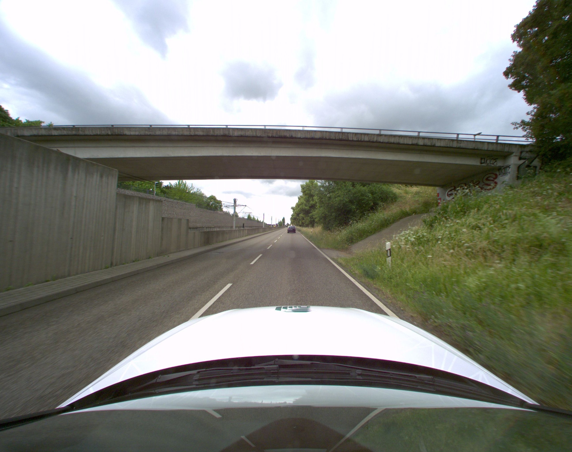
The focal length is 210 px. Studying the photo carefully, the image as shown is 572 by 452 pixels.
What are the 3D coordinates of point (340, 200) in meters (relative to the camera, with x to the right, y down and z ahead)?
(4.65, -2.22, 19.55)

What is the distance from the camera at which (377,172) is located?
13159 millimetres

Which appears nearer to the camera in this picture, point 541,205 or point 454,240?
point 454,240

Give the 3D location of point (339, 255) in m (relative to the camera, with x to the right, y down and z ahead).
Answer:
(2.61, 1.59, 11.39)

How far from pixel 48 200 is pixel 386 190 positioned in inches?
861

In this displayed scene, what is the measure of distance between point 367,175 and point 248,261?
30.6ft

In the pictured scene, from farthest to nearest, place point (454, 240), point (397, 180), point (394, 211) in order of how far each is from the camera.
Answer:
point (394, 211) > point (397, 180) > point (454, 240)

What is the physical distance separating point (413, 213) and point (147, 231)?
53.4ft

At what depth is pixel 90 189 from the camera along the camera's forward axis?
252 inches

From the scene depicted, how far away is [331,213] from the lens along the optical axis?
2137cm

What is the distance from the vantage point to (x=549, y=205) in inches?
265

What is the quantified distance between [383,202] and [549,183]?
10857 mm

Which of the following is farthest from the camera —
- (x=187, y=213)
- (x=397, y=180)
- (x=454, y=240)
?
(x=187, y=213)

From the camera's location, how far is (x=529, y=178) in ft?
33.3

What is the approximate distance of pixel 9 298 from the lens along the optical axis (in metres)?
4.17

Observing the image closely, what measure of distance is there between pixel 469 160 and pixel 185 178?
1693cm

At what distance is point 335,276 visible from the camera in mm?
6512

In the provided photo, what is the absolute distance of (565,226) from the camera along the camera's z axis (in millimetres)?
4185

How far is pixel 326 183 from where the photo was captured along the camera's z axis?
906 inches

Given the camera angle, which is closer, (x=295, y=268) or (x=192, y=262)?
(x=295, y=268)

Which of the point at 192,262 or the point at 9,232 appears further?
the point at 192,262

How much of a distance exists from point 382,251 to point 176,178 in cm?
1411

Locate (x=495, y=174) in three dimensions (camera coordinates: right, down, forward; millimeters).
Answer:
(10601, -2573, 11064)
